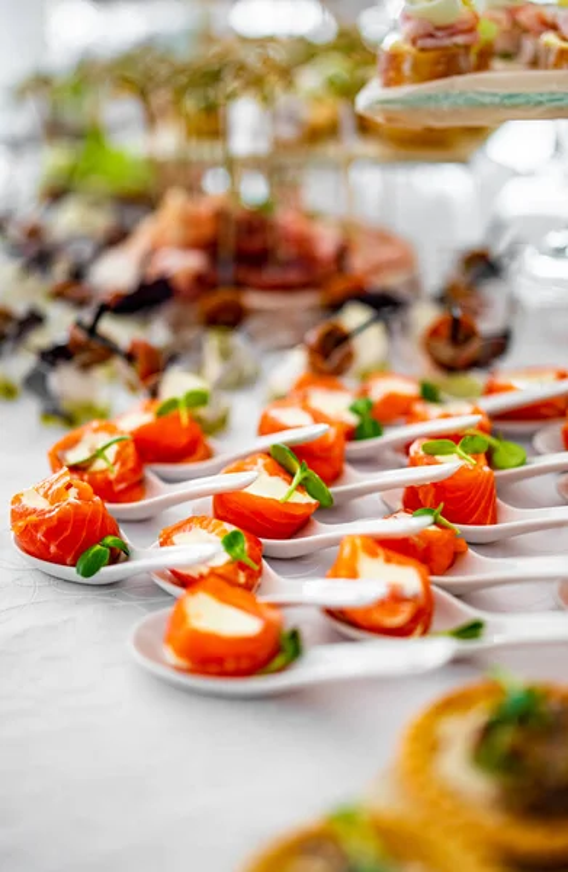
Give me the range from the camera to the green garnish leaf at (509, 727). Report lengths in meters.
0.428 m.
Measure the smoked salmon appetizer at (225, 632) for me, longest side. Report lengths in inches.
1.8 in.
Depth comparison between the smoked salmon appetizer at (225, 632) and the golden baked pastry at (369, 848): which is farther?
The smoked salmon appetizer.
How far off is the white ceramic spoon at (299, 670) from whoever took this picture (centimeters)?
49.1 cm.
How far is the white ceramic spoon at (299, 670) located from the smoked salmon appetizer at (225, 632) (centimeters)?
2.8 cm.
